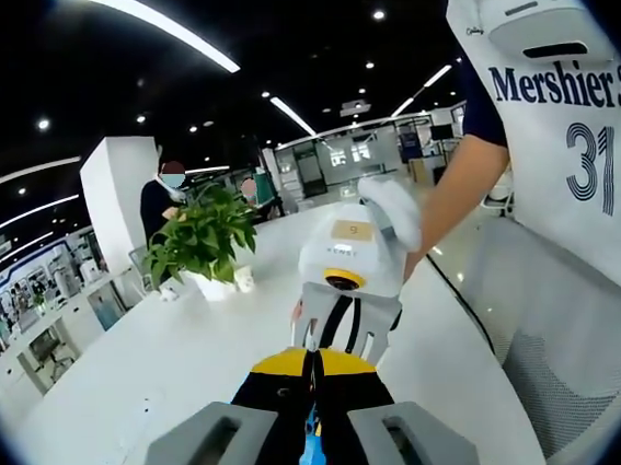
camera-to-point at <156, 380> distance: 33.9 cm
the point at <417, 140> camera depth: 511.9 cm
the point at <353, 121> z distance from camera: 507.0 cm
